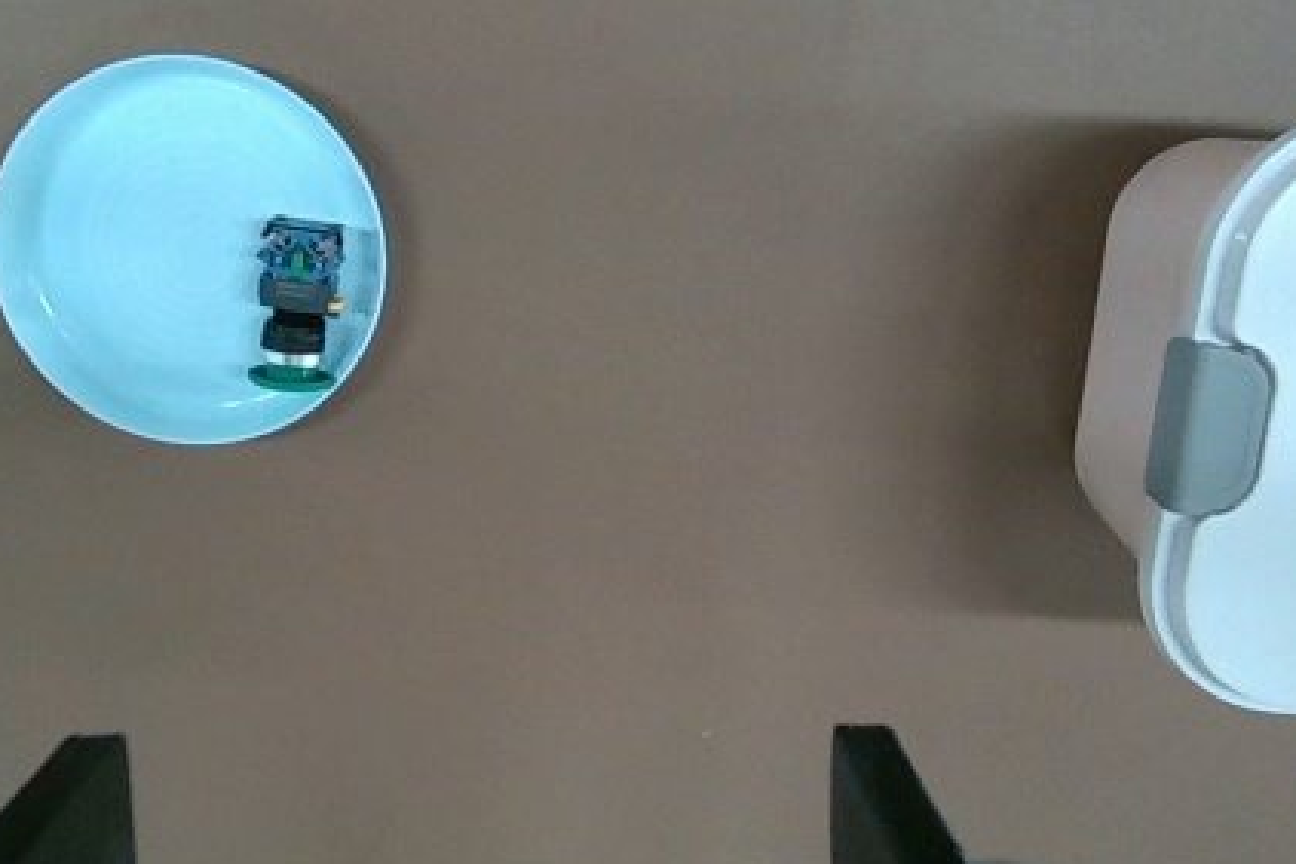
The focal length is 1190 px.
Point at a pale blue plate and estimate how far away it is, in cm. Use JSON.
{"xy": [142, 182], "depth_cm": 56.0}
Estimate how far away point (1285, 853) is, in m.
0.650
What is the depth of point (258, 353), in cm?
57.6
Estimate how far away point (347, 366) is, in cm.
56.4
